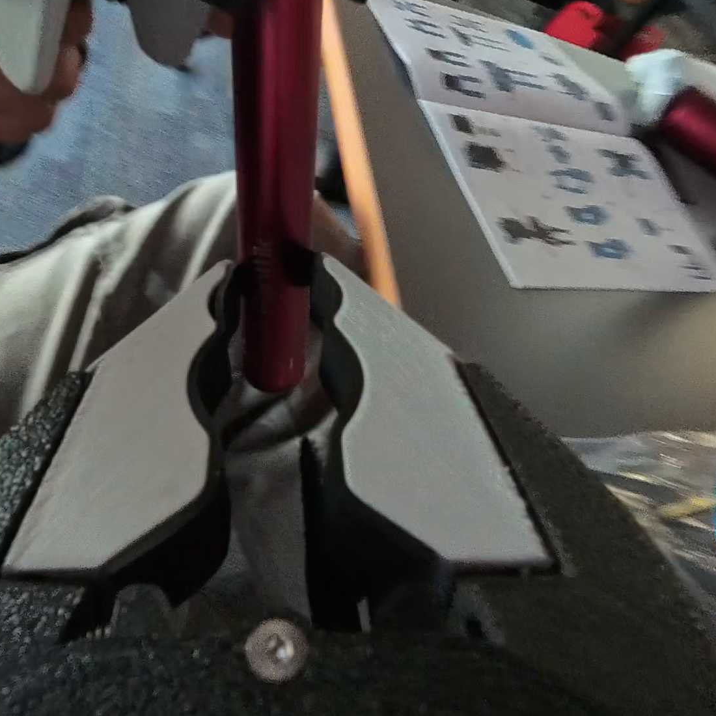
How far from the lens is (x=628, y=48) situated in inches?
99.64

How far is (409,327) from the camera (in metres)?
0.11

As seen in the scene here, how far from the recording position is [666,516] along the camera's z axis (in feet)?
1.16

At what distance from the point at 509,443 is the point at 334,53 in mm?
510

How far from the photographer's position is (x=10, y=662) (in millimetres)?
52

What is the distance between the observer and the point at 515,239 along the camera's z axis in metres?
0.43

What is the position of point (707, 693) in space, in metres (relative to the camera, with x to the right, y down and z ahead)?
(0.033, 0.032, 0.060)

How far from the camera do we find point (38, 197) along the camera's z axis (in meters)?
1.08

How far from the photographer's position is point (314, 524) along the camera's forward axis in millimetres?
281

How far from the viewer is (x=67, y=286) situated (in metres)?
0.33

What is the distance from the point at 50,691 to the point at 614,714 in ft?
0.17

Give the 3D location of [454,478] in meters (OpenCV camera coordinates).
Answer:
(0.012, 0.016, 0.078)

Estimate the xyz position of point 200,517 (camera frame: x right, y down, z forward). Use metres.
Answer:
(-0.022, 0.021, 0.069)

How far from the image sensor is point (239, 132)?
11.6 cm
